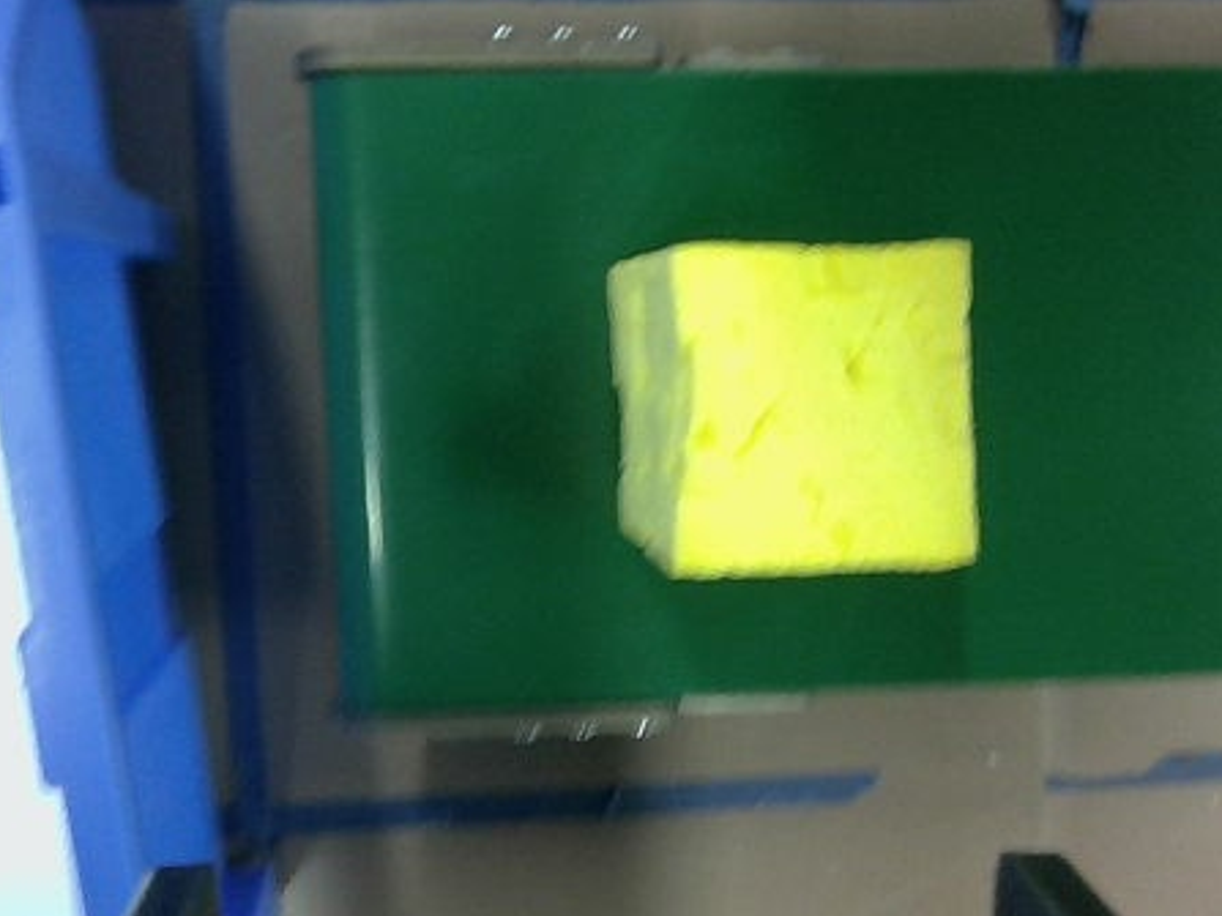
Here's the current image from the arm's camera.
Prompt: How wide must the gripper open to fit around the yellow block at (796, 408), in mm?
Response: 74 mm.

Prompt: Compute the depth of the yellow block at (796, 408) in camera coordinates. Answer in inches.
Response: 10.0 in.

